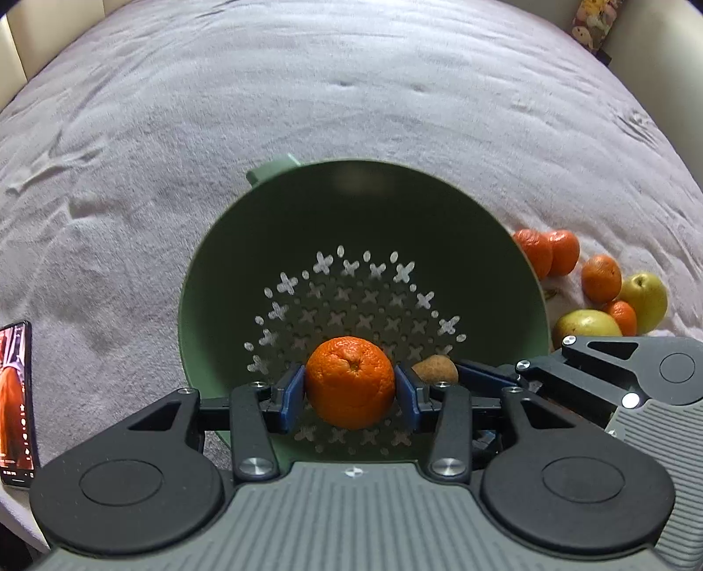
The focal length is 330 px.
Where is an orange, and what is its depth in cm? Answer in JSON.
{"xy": [350, 379], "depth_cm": 13.1}
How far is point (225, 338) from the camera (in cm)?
17.9
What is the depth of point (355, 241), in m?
0.24
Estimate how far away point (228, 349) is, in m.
0.18
